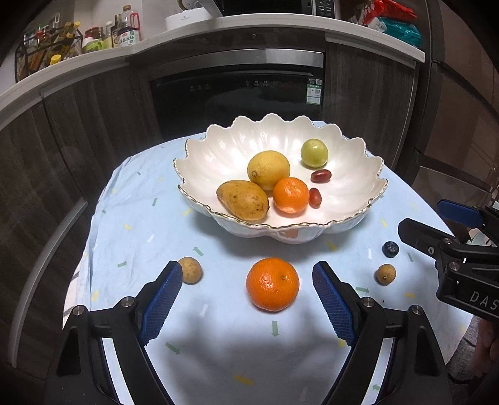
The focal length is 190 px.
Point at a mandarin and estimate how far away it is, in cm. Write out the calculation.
Location: (291, 195)
Endpoints: (272, 196), (309, 196)
Size in the image = 309 − 272 = 37 px
Real size ≈ 4.5 cm
Distance = focal length × real size / size in the image = 190 × 4.5 / 37 = 23.1 cm
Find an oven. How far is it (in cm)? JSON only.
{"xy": [237, 93], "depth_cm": 51.9}
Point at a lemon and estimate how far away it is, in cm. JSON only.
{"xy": [268, 170], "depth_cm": 22.6}
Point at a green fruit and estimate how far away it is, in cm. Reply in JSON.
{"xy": [314, 153], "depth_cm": 28.3}
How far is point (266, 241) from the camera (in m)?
0.213
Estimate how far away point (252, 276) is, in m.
0.149
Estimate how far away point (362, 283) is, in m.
0.163
